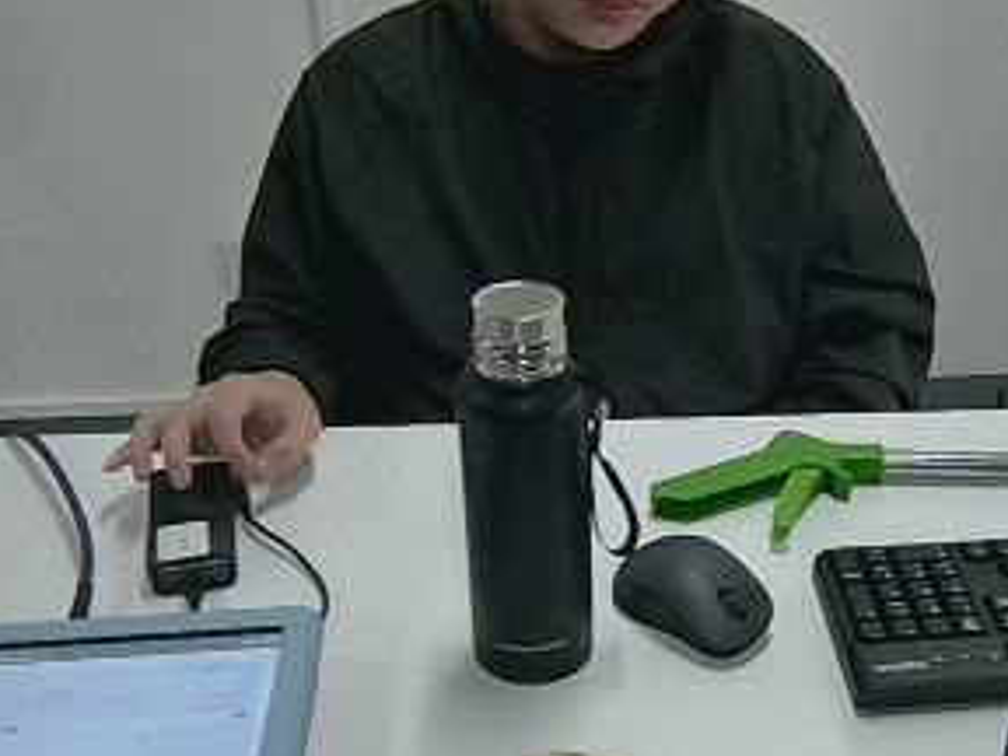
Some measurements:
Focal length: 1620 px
The Euclidean distance from the dark flask located at x=519, y=400 to the black keyboard located at x=932, y=621 measures 27.7 centimetres.
The camera sees the dark flask at a depth of 82.5 centimetres.
The breadth of the dark flask is about 6.6 centimetres.
The longest side of the dark flask is approximately 21.8 centimetres.
